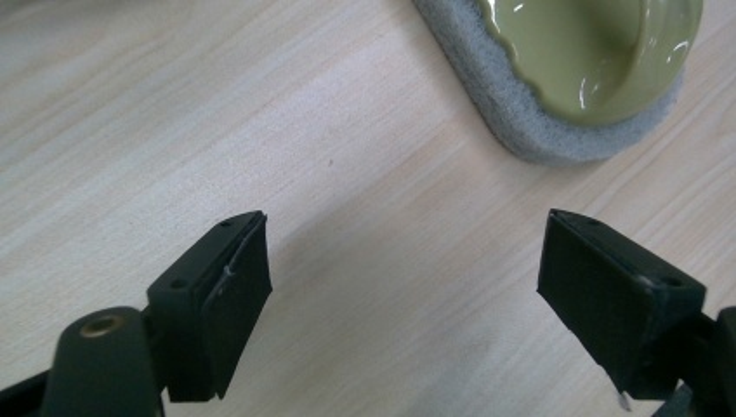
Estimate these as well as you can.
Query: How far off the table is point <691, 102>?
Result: Its height is 0.0 centimeters.
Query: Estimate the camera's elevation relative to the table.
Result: It's 13.8 centimeters up.
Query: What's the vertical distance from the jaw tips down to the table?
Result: The drop is 2.8 centimeters.
